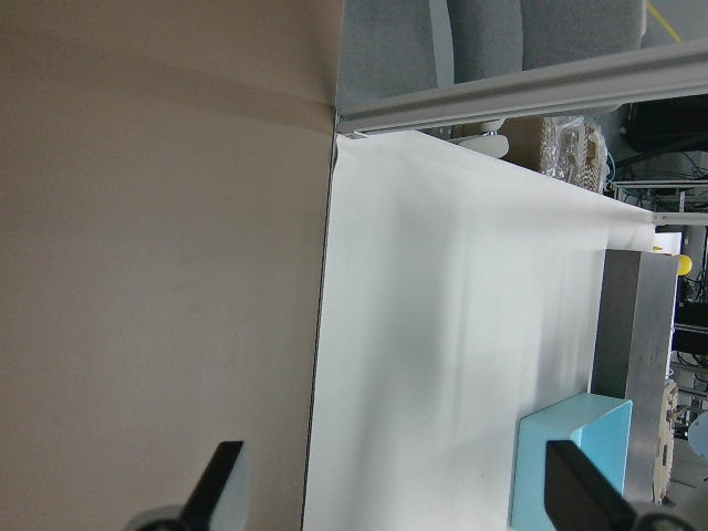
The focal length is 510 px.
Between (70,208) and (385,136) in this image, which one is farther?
(385,136)

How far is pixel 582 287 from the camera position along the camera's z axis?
1155 millimetres

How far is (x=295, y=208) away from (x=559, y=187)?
0.672 meters

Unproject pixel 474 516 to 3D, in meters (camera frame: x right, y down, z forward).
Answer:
(0.203, 0.432, 0.874)

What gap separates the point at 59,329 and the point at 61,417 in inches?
2.92

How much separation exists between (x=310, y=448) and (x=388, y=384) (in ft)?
0.479

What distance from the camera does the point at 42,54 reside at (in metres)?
0.389

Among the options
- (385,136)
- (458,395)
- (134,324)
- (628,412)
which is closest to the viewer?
(134,324)

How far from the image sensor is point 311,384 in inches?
23.87

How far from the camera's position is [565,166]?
1892mm

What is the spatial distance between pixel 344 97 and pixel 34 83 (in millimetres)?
326

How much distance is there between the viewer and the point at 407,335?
724mm

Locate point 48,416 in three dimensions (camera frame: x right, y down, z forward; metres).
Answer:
(-0.250, 0.124, 0.415)

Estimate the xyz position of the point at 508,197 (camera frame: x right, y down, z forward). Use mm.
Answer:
(267, -116, 895)

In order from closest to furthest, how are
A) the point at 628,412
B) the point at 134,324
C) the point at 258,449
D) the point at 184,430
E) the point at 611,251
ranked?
the point at 134,324, the point at 184,430, the point at 258,449, the point at 628,412, the point at 611,251

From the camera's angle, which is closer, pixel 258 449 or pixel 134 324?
pixel 134 324

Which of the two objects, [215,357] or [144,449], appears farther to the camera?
[215,357]

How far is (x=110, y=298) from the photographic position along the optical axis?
0.442 meters

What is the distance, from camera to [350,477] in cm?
65.7

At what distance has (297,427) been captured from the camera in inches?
23.45

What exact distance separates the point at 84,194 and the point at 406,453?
0.544 meters

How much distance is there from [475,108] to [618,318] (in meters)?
0.983

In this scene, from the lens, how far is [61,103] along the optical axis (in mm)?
402
